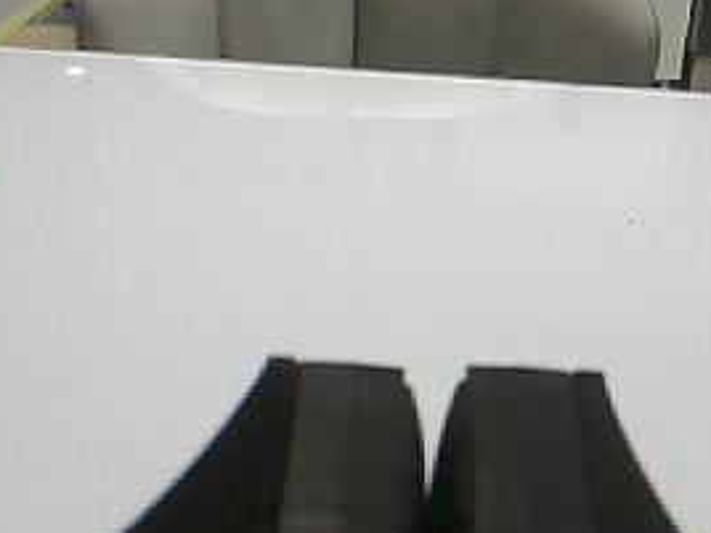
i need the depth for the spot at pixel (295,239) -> 64.6 cm
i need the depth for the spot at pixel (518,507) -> 9.5 cm
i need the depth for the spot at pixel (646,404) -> 51.1 cm
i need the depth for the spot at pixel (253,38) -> 112.9 cm
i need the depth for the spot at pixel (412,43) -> 115.2 cm
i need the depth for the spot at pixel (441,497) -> 10.4 cm
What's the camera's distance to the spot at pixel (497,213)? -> 69.0 cm
